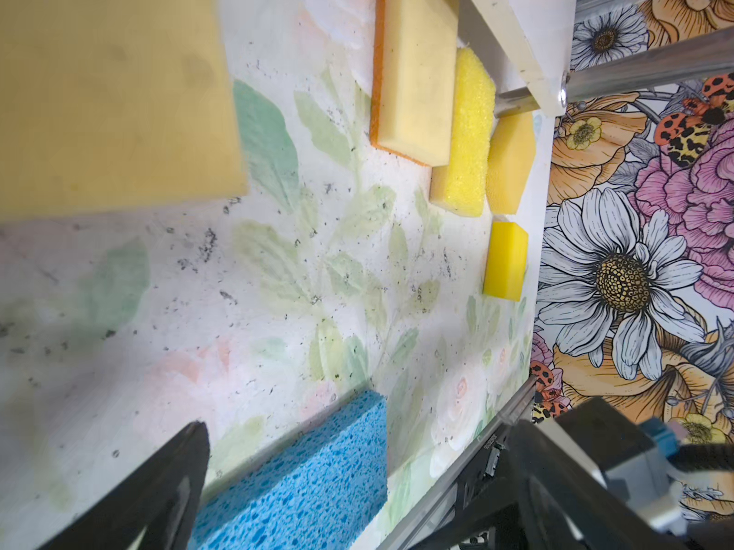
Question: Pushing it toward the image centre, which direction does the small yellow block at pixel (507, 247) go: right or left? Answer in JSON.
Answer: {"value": "left"}

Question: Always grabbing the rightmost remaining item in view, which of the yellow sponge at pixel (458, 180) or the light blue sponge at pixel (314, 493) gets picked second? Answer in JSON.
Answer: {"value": "the light blue sponge"}

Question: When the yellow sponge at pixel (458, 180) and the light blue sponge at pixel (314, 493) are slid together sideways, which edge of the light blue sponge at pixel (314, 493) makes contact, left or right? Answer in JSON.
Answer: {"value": "right"}

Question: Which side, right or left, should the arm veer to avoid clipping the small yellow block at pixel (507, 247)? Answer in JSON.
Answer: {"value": "left"}

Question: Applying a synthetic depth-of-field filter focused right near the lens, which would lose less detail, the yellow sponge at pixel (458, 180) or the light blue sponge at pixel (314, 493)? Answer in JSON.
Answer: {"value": "the light blue sponge"}

